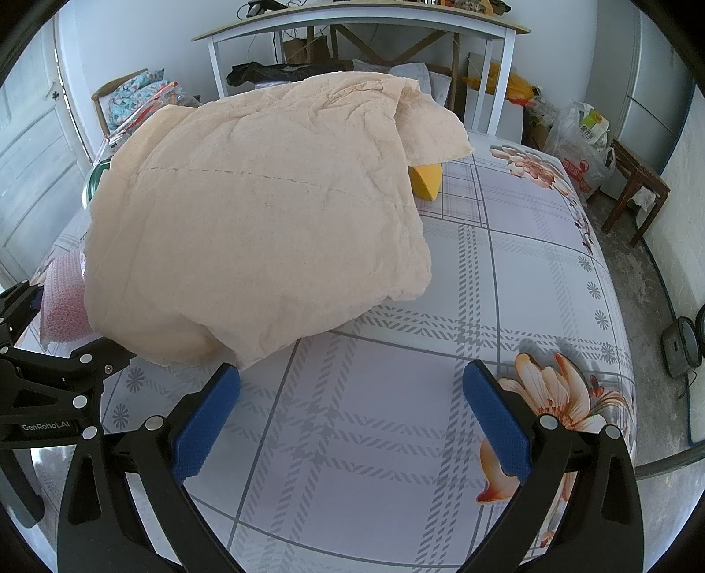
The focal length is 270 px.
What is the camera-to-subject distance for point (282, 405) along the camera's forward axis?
4.45 inches

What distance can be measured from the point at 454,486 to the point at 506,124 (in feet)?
5.710

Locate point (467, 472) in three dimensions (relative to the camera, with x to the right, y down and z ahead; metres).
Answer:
(0.051, 0.085, 0.089)

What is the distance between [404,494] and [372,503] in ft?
0.047

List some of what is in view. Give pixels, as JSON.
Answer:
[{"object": "white plastic shopping bag", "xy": [581, 146]}]

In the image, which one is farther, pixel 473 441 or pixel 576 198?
pixel 576 198

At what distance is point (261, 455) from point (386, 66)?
5.289ft

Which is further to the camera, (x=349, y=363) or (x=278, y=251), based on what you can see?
(x=349, y=363)

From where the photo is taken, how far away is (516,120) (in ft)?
3.816

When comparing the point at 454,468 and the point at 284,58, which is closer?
the point at 454,468

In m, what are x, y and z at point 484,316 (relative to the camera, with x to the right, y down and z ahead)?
(0.075, 0.021, 0.138)

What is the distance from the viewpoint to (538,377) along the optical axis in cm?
11.2

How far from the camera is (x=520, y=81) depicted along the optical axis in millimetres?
1139

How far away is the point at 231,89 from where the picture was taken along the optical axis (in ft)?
3.323

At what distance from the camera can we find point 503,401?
7.4cm

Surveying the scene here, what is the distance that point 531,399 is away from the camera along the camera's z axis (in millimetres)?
105

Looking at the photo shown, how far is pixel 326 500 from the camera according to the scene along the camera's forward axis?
85 millimetres
